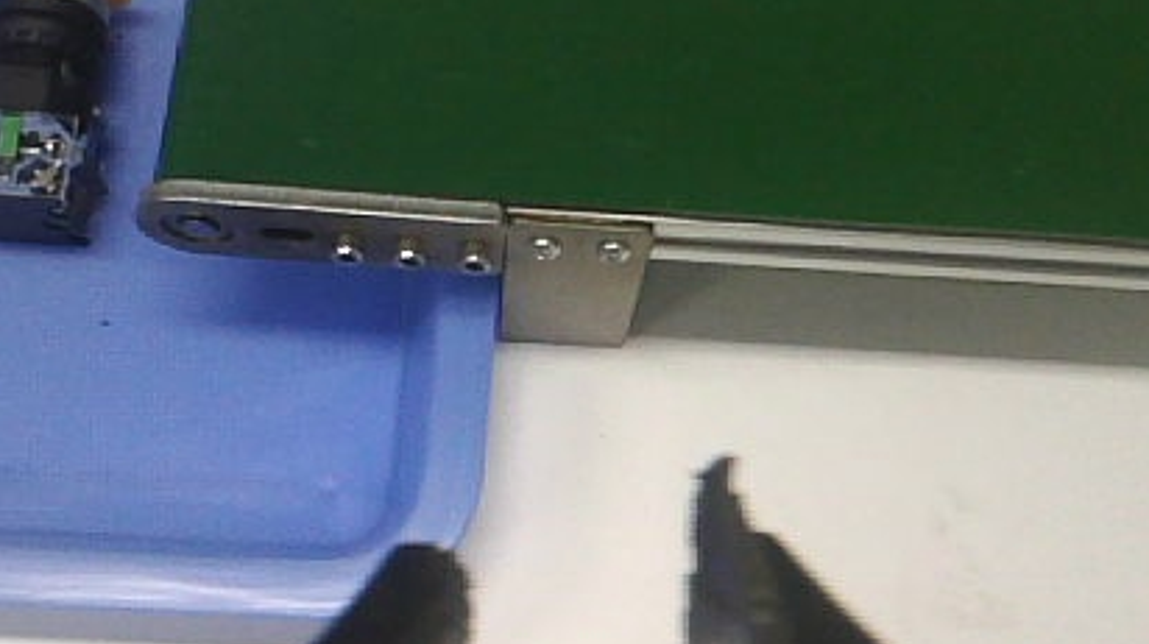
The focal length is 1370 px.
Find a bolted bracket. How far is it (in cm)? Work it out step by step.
Pixel: (573, 271)
Edge pixels: (507, 274), (640, 283)
Size in the image = sqrt((640 - 507)^2 + (283 - 274)^2) = 133 px
Real size: about 3.1 cm
Depth = focal length * real size / size in the image = 1370 * 3.1 / 133 = 31.9 cm
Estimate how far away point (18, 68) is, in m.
0.341
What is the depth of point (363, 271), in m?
0.365
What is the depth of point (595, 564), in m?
0.340
